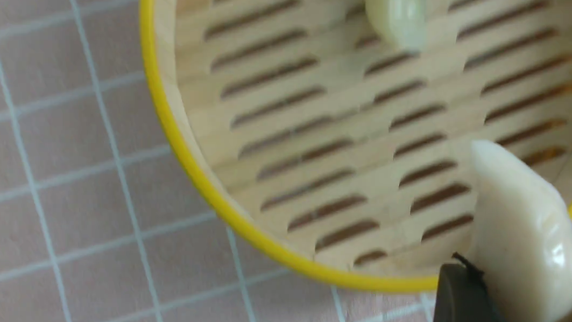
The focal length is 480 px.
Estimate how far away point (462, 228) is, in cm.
24.4
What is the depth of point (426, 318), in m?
0.275
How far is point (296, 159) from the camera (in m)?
0.243
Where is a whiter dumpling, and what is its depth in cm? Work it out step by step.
Pixel: (524, 246)
Endpoints: (478, 267), (568, 214)
Size in pixels = sqrt((568 - 478)**2 + (267 - 214)**2) = 104 px
Real size ~ 2.2 cm
Depth = focal length * real size / size in pixels = 480 * 2.2 / 104 = 10.2 cm
